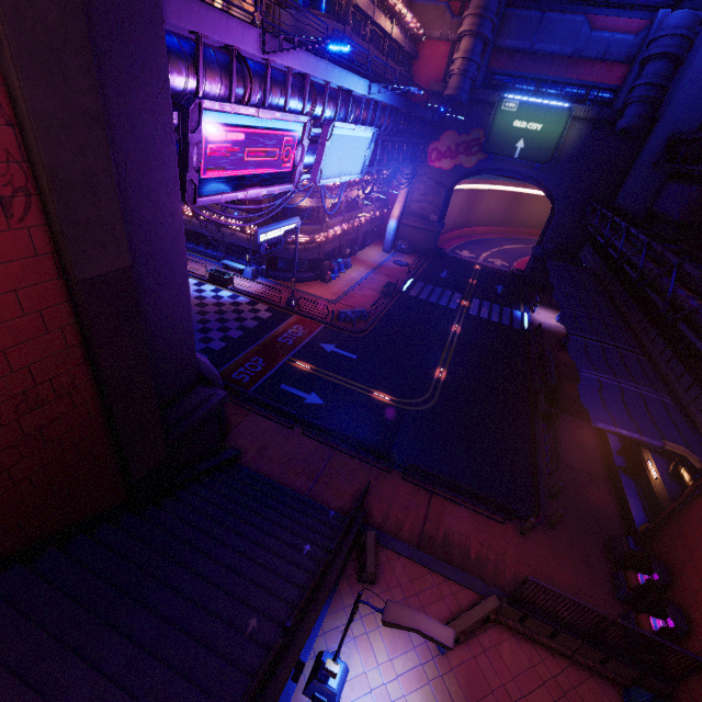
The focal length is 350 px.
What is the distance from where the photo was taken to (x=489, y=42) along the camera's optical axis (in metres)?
34.8

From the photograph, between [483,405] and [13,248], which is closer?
[13,248]

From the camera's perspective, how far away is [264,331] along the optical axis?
2597cm

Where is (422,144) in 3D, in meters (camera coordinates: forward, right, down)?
(39.59, 8.10, -23.32)

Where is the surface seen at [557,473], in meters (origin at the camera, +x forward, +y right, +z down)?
(18.70, 11.02, 6.52)

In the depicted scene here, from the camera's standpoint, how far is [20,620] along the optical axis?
263 inches

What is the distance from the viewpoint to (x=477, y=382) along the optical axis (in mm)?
24969

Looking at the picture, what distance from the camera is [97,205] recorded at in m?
6.64

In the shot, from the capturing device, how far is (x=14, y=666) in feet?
20.2

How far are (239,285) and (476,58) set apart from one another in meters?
32.1

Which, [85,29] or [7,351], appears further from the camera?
[7,351]

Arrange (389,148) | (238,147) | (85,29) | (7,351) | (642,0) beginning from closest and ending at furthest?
(85,29) → (7,351) → (238,147) → (389,148) → (642,0)

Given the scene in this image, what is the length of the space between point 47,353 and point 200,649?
6827mm

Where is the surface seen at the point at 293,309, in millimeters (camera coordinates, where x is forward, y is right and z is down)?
(29109, -4776, -3411)

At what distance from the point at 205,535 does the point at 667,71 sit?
47.8 metres

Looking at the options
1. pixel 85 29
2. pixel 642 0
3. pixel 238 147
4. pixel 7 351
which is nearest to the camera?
pixel 85 29

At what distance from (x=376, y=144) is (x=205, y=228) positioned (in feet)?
57.8

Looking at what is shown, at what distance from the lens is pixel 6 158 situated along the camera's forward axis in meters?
5.46

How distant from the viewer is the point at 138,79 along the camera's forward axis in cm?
768

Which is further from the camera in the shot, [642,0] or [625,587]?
[642,0]

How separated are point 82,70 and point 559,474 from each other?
23037 millimetres

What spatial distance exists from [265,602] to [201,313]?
72.1 ft

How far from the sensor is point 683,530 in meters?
13.1
